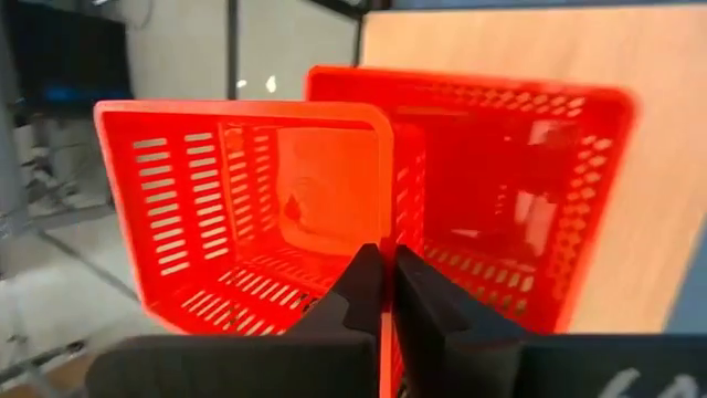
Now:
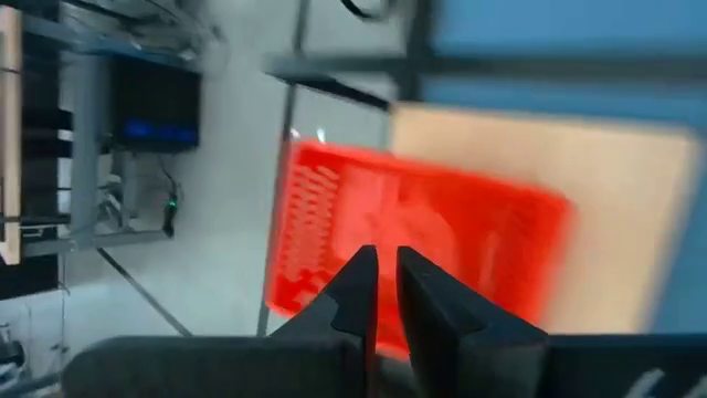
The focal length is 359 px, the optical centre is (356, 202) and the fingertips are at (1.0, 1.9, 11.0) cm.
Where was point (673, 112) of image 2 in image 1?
out of view
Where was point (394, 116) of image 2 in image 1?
[365, 28]
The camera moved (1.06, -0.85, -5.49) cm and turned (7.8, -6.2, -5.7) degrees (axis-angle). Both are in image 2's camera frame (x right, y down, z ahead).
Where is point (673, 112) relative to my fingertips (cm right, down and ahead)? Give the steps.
In image 1: out of view, so can't triangulate
Depth ≈ 22.6 cm
Right of the camera ≈ 20.2 cm
Down from the camera ≈ -5.8 cm
From the fingertips = (right, down, depth) - fingertips = (20.2, -5.8, 22.6) - (1.0, 1.9, 11.0) = (19.2, -7.7, 11.6) cm
Is that point where the fingertips would close? no
